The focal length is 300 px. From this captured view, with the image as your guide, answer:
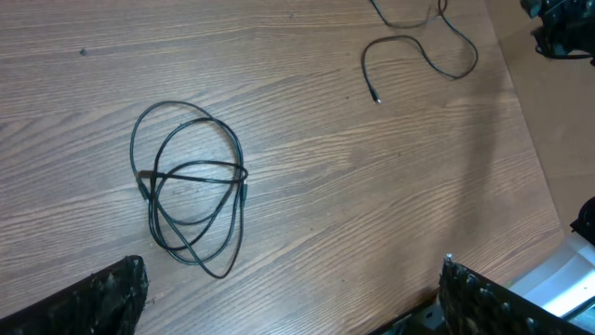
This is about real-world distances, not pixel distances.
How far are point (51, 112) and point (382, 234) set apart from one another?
0.57m

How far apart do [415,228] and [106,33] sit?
25.25 inches

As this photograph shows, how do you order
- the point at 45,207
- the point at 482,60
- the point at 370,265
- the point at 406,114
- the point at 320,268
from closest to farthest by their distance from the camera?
the point at 45,207
the point at 320,268
the point at 370,265
the point at 406,114
the point at 482,60

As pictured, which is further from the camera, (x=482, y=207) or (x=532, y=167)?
(x=532, y=167)

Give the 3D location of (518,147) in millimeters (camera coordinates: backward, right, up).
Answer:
(-760, 557, 52)

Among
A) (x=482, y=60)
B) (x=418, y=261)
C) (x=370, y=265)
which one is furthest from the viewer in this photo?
(x=482, y=60)

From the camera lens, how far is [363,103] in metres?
0.61

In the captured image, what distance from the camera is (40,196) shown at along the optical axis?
15.79 inches

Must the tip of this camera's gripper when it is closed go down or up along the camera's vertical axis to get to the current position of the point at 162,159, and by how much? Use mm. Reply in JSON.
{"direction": "up", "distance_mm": 46}

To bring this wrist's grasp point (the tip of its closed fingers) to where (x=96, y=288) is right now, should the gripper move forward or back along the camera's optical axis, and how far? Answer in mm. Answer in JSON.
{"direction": "back", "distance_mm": 23}

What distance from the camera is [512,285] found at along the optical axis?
679 millimetres

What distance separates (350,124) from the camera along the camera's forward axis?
1.942ft

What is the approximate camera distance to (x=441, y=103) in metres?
0.69

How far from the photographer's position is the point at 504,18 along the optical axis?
30.23 inches

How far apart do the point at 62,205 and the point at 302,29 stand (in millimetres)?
492

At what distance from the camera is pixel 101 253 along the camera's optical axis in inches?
16.37

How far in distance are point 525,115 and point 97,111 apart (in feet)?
3.13

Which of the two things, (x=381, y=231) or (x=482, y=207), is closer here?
(x=381, y=231)

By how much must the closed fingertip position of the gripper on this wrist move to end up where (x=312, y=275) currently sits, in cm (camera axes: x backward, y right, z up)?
(-42.4, 2.5, -15.2)

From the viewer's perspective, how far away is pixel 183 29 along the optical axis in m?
0.50

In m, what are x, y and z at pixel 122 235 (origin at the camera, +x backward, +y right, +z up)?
(-0.428, -0.252, -0.097)

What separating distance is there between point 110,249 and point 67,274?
57 millimetres

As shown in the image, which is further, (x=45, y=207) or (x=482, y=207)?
(x=482, y=207)

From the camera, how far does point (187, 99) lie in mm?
488

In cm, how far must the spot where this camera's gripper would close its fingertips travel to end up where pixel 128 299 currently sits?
4.9

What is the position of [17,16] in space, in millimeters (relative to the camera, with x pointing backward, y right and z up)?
(-423, -396, 213)

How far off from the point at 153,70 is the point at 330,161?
1.094ft
